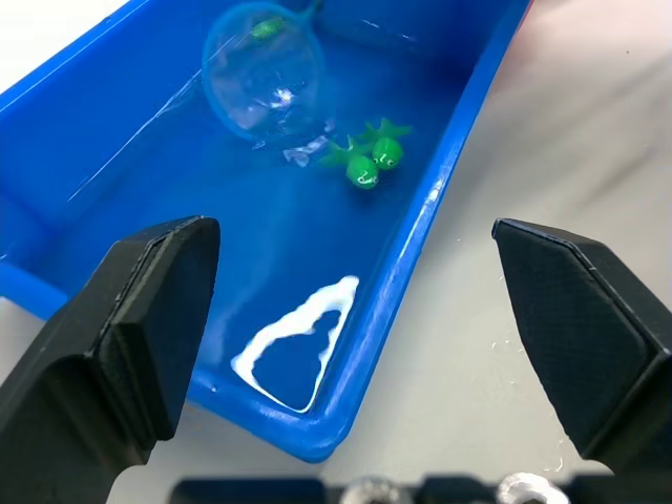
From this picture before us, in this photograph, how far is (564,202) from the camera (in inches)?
9.50

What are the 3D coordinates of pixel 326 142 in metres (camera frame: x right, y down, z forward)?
(-0.004, -0.060, 0.223)

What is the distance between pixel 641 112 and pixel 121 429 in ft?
1.159

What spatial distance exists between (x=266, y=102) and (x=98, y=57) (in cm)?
7.9

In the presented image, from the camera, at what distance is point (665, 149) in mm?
266

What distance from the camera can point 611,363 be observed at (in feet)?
0.205

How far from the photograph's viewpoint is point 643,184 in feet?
0.821

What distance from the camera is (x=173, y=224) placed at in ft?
0.274

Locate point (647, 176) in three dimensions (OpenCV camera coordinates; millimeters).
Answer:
(196, -48, 253)

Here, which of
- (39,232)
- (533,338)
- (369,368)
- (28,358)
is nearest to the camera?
(28,358)

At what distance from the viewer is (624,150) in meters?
0.265

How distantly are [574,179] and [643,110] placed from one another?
0.093m

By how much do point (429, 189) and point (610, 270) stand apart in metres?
0.088

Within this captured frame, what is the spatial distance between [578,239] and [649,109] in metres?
0.290

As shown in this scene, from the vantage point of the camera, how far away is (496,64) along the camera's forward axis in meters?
0.186

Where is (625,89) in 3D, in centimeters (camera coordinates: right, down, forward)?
(21.1, -11.9, 29.4)

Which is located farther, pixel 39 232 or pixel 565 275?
pixel 39 232

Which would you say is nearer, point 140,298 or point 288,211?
point 140,298

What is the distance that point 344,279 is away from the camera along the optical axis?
0.188 m

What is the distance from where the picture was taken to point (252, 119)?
218 mm

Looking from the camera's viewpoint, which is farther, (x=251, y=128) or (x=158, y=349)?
(x=251, y=128)

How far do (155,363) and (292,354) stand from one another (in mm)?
111

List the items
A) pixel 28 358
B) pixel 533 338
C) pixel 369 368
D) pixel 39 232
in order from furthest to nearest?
pixel 39 232, pixel 369 368, pixel 533 338, pixel 28 358
